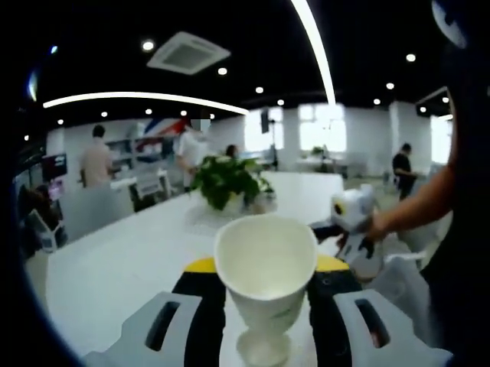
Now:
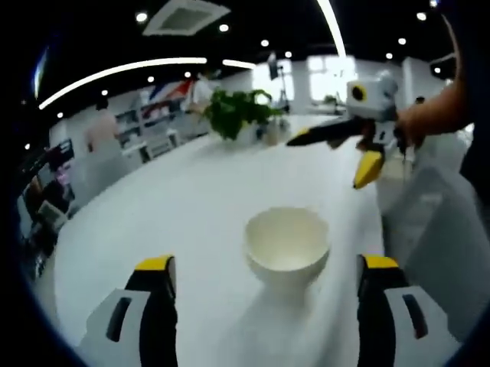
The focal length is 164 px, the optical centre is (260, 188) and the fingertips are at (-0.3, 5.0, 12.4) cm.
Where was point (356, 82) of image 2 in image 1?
[337, 200]
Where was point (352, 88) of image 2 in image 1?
[334, 204]
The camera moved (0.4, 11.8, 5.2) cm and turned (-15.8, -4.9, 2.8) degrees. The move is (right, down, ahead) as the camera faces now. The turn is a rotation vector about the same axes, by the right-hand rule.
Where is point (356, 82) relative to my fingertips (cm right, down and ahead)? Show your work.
Match in image 1: (337, 200)
Lens distortion: too large to triangulate
Depth by eye ≈ 17.0 cm
Right of the camera ≈ 13.9 cm
Down from the camera ≈ -15.4 cm
From the fingertips = (right, down, depth) - fingertips = (13.9, -15.4, 17.0) - (-0.3, 5.0, 12.4) = (14.2, -20.4, 4.6) cm
Is that point where the fingertips would close? no
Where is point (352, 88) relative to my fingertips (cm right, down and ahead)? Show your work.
Match in image 1: (334, 204)
Lens distortion: too large to triangulate
Depth by eye ≈ 17.9 cm
Right of the camera ≈ 13.5 cm
Down from the camera ≈ -14.7 cm
From the fingertips = (right, down, depth) - fingertips = (13.5, -14.7, 17.9) - (-0.3, 5.0, 12.4) = (13.8, -19.7, 5.5) cm
Is that point where the fingertips would close? no
